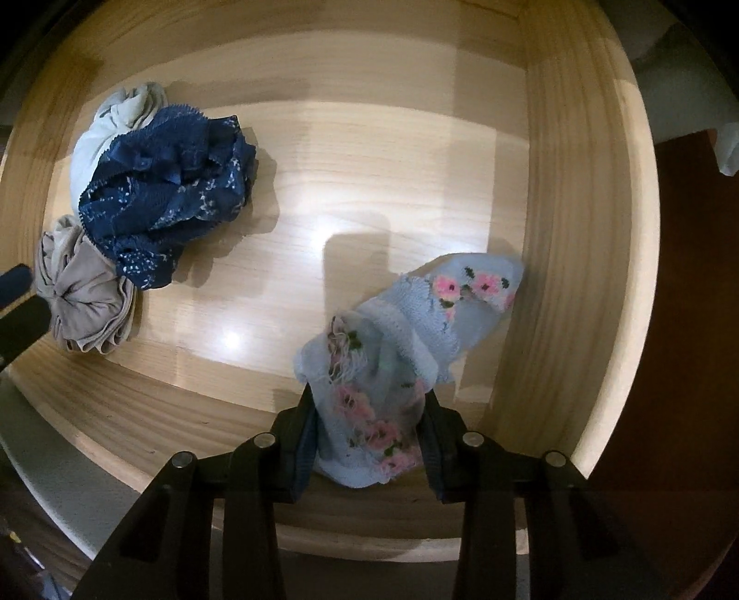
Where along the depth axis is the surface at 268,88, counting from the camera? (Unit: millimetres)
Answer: The surface at 268,88 sits about 96 millimetres away.
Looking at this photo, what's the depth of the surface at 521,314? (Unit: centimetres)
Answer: Depth: 11.0 centimetres.
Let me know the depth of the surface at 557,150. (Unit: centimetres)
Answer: It's about 8.4 centimetres away.
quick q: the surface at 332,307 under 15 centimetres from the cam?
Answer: yes
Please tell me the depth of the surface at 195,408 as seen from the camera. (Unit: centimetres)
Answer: That's 11.8 centimetres.
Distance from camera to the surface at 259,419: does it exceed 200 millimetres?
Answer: no
